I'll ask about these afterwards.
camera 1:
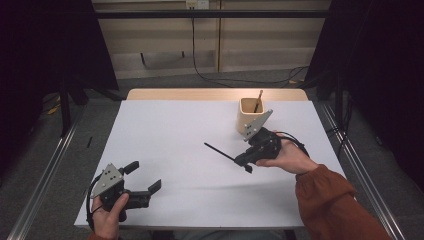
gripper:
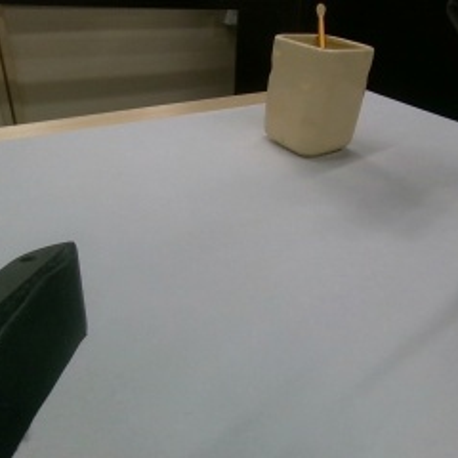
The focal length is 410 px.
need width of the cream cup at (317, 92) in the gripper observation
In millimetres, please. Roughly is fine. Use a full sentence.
Measured across, the cream cup at (317, 92) in the gripper observation comes to 95 mm.
